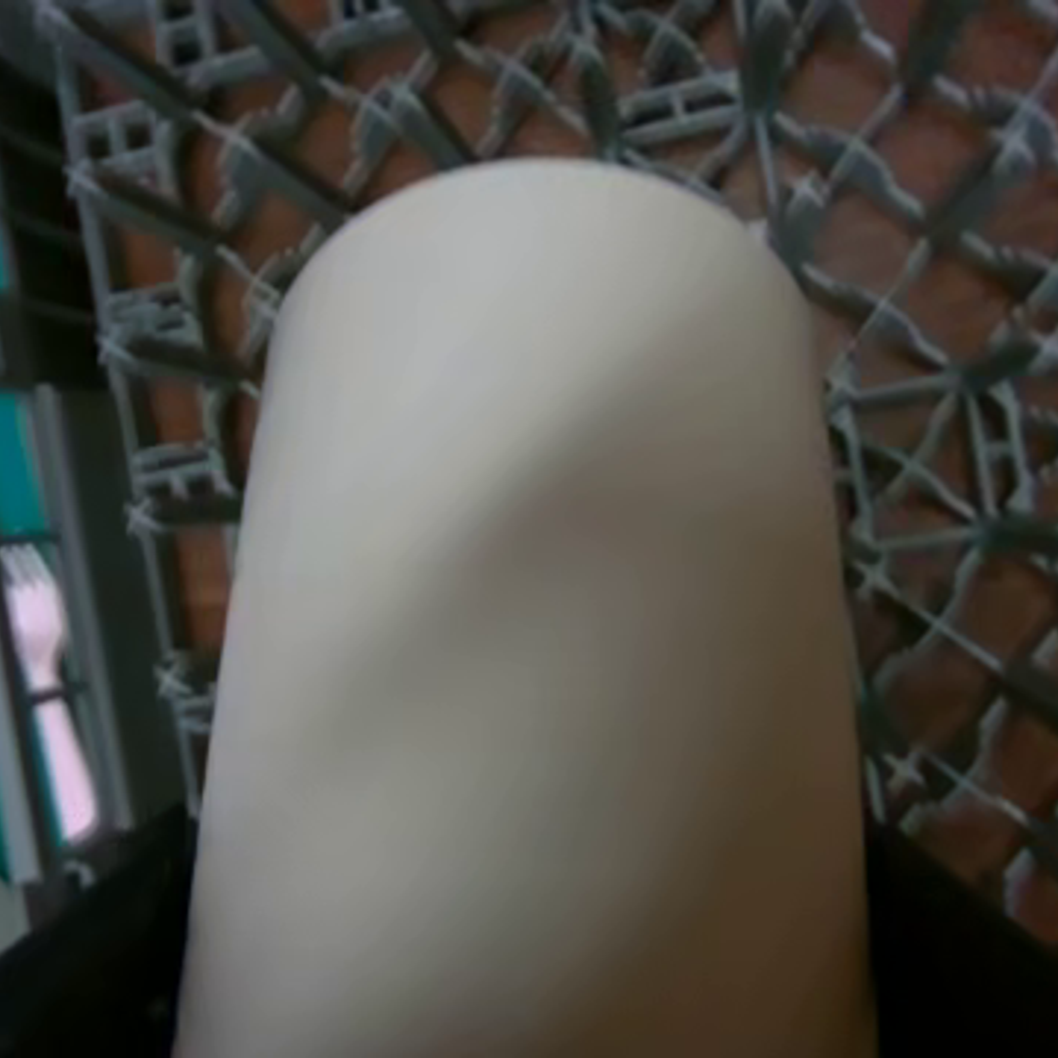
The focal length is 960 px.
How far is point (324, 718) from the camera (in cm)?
7.6
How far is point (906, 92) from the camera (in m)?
0.321
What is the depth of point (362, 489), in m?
0.082
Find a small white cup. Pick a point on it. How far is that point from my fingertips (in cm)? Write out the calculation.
Where the fingertips would meet: pixel (521, 875), depth: about 9.5 cm
Small white cup: pixel (533, 530), depth: about 7.6 cm
Forward = object depth - fingertip depth = 7.6 - 9.5 = -1.9 cm
Right of the fingertips: about 0.1 cm
Down from the fingertips: about -3.4 cm
Total distance = sqrt(forward^2 + right^2 + down^2) = sqrt((-1.9)^2 + 0.1^2 + (-3.4)^2) = 3.9 cm
